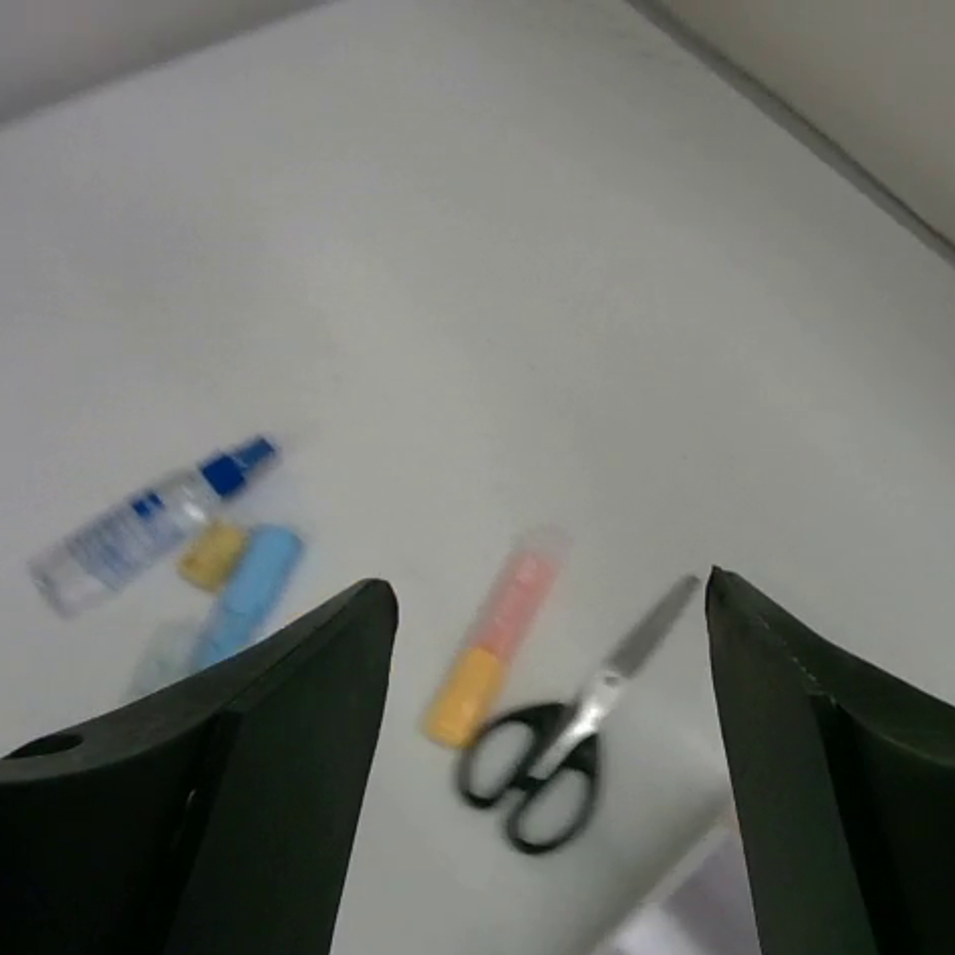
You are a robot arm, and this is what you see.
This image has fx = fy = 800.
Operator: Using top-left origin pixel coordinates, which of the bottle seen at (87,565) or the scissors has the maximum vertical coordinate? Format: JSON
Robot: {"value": "the scissors"}
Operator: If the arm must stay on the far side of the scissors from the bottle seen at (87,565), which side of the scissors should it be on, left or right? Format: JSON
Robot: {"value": "right"}
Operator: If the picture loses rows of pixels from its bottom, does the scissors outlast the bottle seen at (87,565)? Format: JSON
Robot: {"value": "no"}
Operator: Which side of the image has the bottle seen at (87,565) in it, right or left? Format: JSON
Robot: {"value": "left"}
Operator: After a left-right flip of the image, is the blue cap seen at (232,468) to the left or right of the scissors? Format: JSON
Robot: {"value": "right"}
